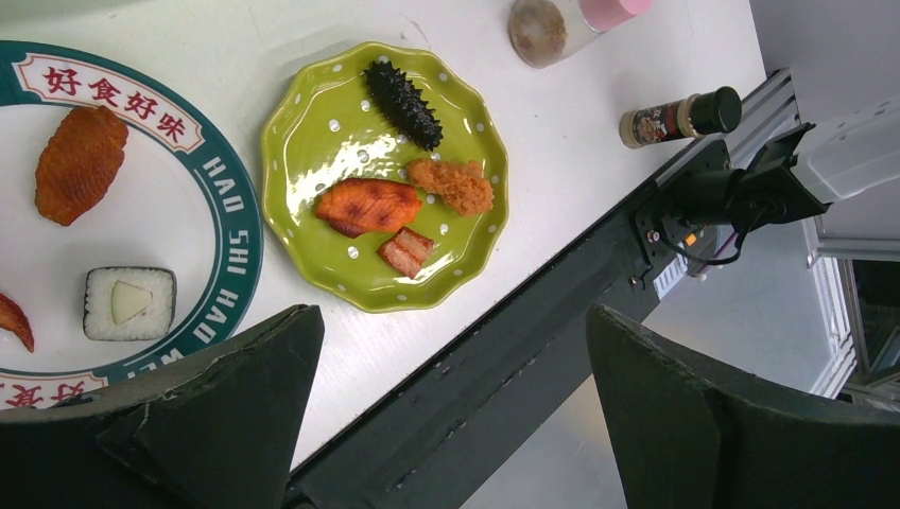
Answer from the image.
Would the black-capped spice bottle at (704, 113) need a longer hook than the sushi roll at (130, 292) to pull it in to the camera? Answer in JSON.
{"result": "yes"}
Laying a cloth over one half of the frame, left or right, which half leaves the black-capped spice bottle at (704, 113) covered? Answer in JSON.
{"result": "right"}
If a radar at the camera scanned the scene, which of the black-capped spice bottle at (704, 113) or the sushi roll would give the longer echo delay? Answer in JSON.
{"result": "the black-capped spice bottle"}
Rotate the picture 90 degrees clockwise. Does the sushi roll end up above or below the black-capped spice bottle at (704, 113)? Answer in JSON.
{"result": "above"}
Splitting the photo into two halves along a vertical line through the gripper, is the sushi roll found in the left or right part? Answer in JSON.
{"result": "left"}
